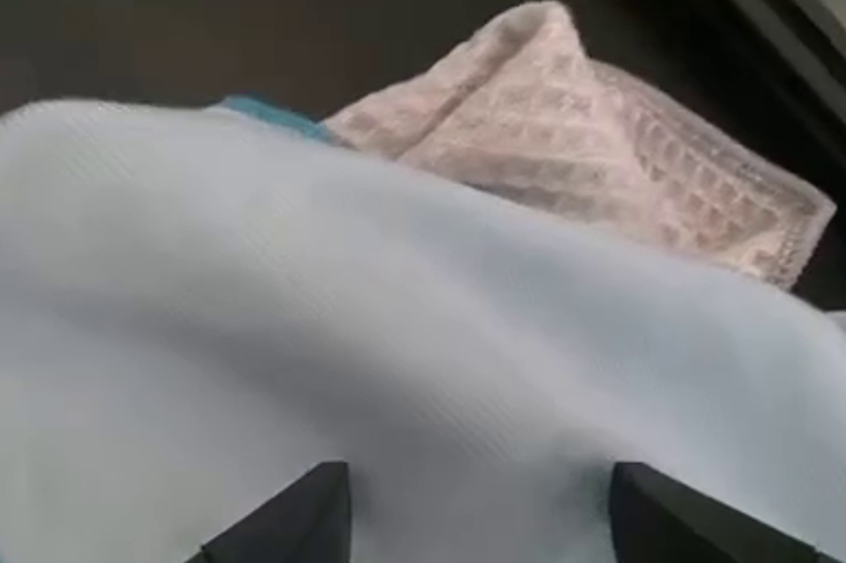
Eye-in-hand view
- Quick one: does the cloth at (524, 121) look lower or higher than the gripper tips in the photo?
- higher
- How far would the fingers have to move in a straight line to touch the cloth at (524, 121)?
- 2.9 in
